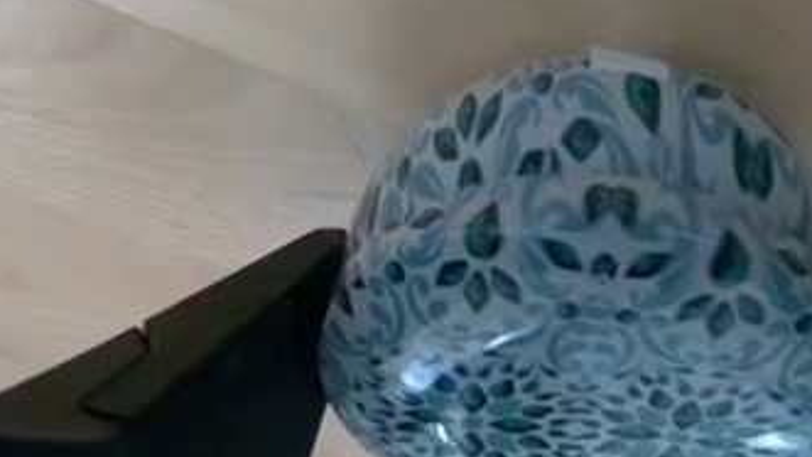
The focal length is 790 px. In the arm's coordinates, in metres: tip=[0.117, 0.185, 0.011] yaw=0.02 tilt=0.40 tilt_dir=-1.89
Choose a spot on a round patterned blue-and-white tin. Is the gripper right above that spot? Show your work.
Round patterned blue-and-white tin: at (592, 355)
Going straight down, the gripper lands at: (584, 256)
Error right in the picture ≈ 0.002 m
Error up in the picture ≈ 0.014 m (measured parallel to the ground, though from here the point appears below the landing spot)
Picture right, in the arm's axes = (cos(yaw), sin(yaw)) = (cos(0.02), sin(0.02)) = (1.000, 0.020)
Picture up, in the arm's axes = (-sin(yaw), cos(yaw)) = (-0.020, 1.000)
Move = error right * picture right + error up * picture up = 0.002 * (1.000, 0.020) + 0.014 * (-0.020, 1.000) = (0.002, 0.014) m
New position = tip + move = (0.117, 0.185) + (0.002, 0.014) = (0.119, 0.199) m
Length of the move = sqrt(0.002^2 + 0.014^2) = 0.014 m
Lined up (within 0.02 m)? 0.014 < 0.02, so yes
